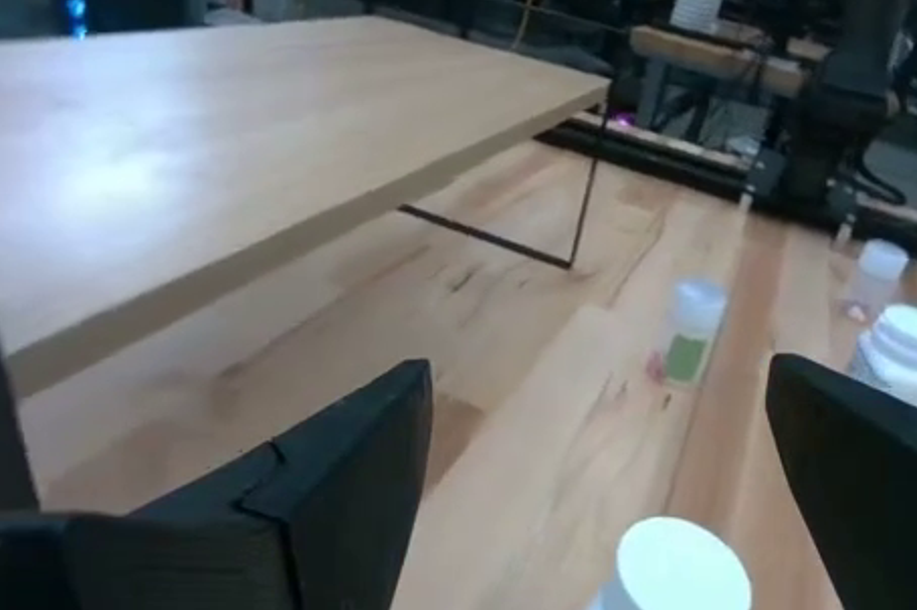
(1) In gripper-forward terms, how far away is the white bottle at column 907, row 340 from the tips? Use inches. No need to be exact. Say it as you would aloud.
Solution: eight inches
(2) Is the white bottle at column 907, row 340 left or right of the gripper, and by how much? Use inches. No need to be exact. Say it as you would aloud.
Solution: right: seven inches
